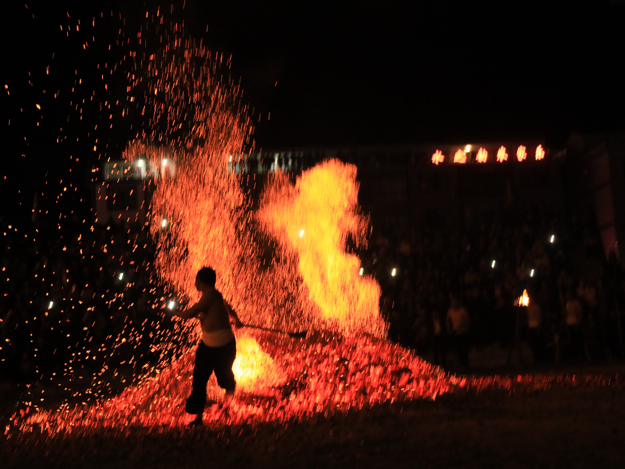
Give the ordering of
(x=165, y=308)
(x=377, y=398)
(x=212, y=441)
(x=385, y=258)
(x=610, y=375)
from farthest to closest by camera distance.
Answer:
(x=385, y=258) → (x=165, y=308) → (x=610, y=375) → (x=377, y=398) → (x=212, y=441)

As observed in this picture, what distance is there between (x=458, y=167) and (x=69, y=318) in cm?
3035

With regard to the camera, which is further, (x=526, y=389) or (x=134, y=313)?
(x=134, y=313)

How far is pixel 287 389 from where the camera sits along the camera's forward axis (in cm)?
909

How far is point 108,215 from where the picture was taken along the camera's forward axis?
1582 inches

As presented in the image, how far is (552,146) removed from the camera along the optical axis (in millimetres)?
43470

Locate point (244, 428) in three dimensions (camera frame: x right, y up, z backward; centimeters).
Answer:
(-64, -183, -707)

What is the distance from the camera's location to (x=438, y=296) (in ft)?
53.5

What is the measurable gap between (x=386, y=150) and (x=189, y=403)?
117ft

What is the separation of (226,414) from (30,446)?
6.40 ft

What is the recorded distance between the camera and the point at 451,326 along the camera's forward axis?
1438 centimetres

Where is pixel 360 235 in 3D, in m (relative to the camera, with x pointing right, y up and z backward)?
(1.98, -0.06, -30.68)

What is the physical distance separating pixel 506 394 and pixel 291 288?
486 inches

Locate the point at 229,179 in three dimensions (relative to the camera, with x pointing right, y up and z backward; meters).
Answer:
(-1.90, 1.25, -17.08)

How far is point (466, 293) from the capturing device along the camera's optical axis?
57.1ft

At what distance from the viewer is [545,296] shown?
52.9 ft

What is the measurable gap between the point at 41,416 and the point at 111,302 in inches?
266

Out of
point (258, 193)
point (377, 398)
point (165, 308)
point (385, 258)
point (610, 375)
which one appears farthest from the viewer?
point (258, 193)

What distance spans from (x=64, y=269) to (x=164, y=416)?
29.0ft

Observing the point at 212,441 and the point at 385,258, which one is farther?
the point at 385,258

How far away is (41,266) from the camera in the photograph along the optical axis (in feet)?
53.1

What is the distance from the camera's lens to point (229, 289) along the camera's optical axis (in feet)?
51.2

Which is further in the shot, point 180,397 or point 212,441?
point 180,397
